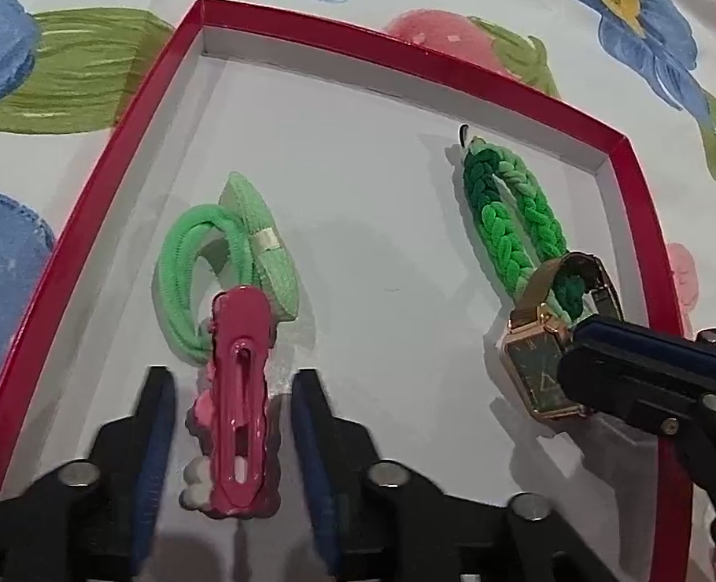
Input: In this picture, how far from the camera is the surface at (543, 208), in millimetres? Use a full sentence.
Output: From the viewpoint of this photo, the surface at (543, 208) is 184 mm away.
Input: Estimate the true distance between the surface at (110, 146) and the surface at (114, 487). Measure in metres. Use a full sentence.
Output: The actual distance between the surface at (110, 146) and the surface at (114, 487) is close to 0.097 m.
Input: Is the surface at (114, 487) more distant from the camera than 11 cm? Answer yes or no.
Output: No
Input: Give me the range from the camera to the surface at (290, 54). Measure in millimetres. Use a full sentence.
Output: The surface at (290, 54) has a depth from the camera of 187 mm.
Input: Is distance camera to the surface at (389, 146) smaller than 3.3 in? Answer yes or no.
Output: No
